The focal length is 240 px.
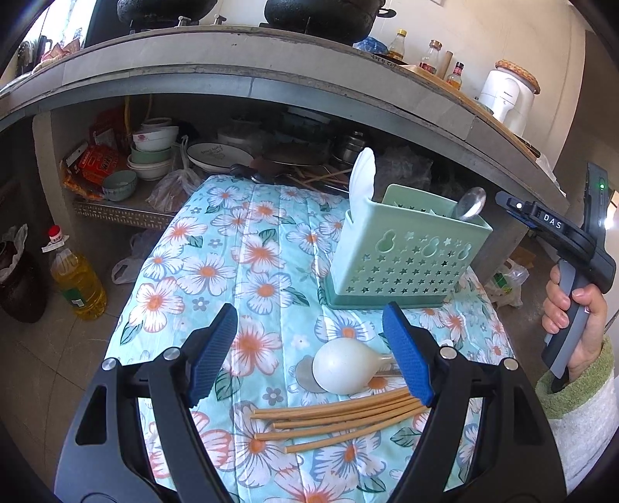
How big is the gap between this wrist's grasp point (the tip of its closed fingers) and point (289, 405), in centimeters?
11.7

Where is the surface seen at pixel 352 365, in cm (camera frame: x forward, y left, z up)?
(19.7, -3.8, -11.0)

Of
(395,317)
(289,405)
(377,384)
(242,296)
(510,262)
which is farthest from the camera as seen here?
(510,262)

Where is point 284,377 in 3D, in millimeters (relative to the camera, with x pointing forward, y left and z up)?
(196, 24, -122)

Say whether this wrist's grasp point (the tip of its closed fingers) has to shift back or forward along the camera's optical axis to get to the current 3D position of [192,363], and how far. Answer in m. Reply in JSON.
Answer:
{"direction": "back", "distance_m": 0.064}

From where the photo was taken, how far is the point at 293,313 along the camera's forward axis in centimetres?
25.2

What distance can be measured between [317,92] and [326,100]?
0.069 ft

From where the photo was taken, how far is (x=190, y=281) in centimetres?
23.8

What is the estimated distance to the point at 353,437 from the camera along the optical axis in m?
0.156

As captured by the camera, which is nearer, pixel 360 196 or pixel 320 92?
pixel 360 196

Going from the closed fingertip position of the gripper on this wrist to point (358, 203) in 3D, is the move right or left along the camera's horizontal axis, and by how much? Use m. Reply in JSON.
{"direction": "right", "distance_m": 0.045}

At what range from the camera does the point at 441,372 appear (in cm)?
6.4

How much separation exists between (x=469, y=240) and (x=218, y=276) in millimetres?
302

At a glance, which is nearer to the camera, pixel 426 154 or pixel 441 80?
pixel 441 80

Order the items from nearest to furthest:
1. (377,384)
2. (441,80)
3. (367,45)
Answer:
(377,384), (441,80), (367,45)

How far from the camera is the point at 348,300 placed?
0.907ft

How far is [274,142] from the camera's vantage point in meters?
0.695

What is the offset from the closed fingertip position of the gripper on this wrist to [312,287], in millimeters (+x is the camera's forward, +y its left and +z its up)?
(162, -2, -16)

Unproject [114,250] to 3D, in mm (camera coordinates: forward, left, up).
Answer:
(681, 755, -15)

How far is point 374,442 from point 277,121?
82.9cm

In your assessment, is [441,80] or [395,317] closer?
[395,317]

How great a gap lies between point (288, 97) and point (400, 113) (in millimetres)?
180

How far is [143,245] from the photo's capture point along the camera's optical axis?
774mm

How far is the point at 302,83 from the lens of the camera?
280mm

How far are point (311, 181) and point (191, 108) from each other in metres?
0.617

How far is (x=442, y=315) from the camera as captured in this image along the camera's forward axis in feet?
0.972

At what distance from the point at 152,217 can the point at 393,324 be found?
604 mm
